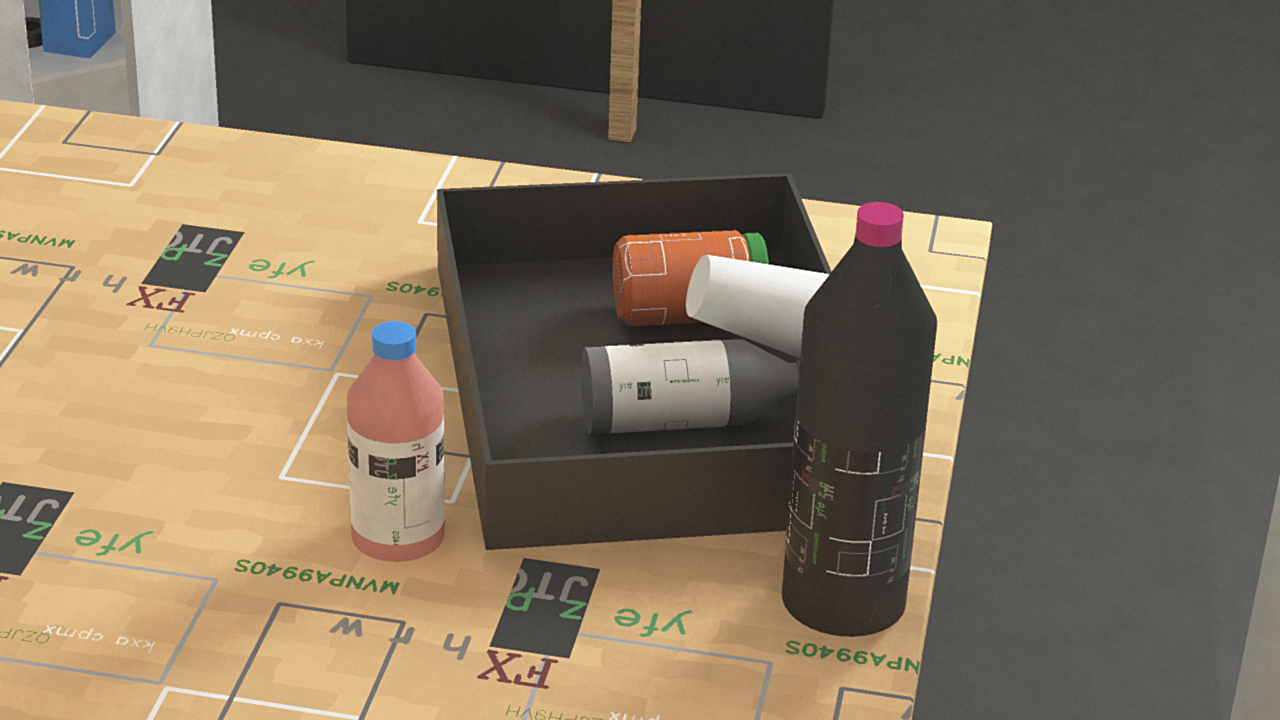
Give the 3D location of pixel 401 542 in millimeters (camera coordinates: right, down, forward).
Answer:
(-169, 129, 1849)

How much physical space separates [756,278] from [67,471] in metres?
0.536

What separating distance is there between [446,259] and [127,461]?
313 millimetres

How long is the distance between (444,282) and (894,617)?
20.61 inches

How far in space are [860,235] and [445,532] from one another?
0.411 metres

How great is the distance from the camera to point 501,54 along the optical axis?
12.924 feet

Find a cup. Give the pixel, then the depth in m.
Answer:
[753, 300], 1.980 m

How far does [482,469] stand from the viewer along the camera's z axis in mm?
1860

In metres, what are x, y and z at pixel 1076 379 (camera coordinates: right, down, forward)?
(0.555, 0.025, 3.316)

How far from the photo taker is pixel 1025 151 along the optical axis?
12.573 ft

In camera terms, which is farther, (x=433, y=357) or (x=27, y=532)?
(x=433, y=357)

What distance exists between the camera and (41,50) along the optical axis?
11.459ft

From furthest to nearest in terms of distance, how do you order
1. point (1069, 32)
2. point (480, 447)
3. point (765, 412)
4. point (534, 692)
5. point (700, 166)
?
point (1069, 32)
point (700, 166)
point (765, 412)
point (480, 447)
point (534, 692)

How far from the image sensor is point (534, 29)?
153.78 inches

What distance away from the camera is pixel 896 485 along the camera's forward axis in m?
1.742

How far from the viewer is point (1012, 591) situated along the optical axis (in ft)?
9.648

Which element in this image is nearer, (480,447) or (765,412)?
(480,447)

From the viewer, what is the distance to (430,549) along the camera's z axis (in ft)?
6.121
